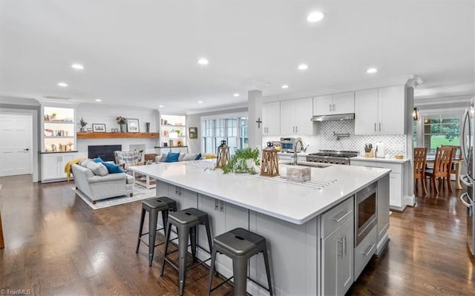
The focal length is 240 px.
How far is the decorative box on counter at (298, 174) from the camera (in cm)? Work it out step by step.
Edge pixels: (286, 172), (311, 175)
Actual size ≈ 23.3 cm
Apparent size = √((311 - 286)² + (175 - 172)²) = 25 px
Depth = focal length × actual size / apparent size = 240 × 23.3 / 25 = 223.7 cm
